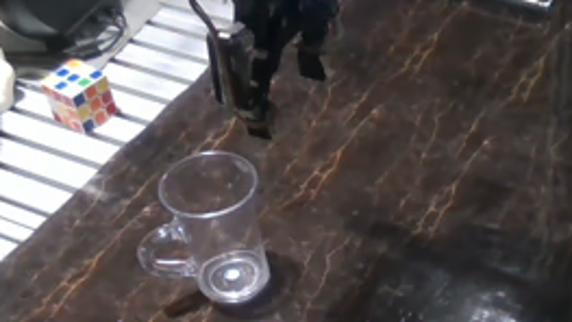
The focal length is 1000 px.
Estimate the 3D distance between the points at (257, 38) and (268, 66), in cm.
2.3
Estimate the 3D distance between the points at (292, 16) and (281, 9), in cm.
1.8
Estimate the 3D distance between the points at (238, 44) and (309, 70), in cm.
14.4
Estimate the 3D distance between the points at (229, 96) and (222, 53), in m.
0.037
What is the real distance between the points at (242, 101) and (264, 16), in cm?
6.4
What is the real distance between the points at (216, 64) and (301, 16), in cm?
8.6
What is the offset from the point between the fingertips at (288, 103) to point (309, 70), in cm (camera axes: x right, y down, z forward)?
1.6, -3.3, 2.3
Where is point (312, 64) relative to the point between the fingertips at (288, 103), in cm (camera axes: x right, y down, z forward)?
1.8, -3.7, 1.7
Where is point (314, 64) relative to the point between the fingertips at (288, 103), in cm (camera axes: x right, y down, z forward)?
2.0, -3.6, 1.6
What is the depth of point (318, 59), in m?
0.844
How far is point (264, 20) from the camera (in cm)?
74.3
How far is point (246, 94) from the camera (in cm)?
75.0
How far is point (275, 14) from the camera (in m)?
0.752
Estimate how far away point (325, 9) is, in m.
0.829
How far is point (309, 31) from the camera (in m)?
0.828
